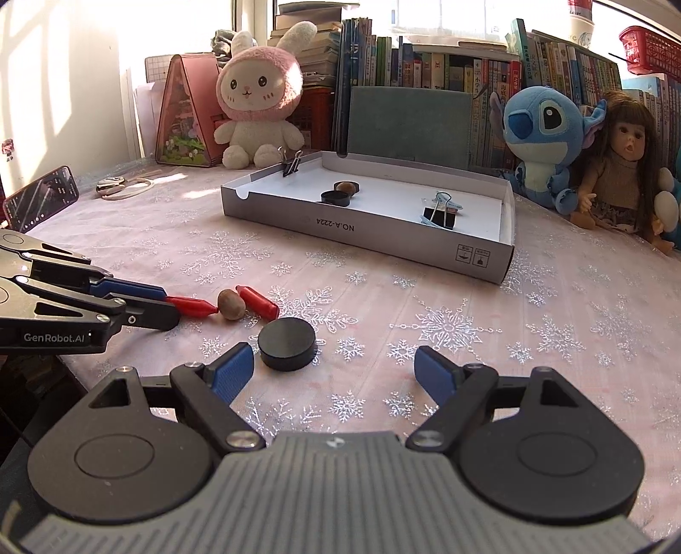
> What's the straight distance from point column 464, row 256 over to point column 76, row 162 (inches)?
The distance is about 27.1 in.
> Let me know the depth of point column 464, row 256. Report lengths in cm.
The depth is 23.4 cm.
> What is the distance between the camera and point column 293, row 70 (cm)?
Somewhere near 46.8 cm.
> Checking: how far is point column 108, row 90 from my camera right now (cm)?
It's 45.8 cm away.
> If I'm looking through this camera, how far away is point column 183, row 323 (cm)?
Depth: 19.7 cm.
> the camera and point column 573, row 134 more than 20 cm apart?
yes
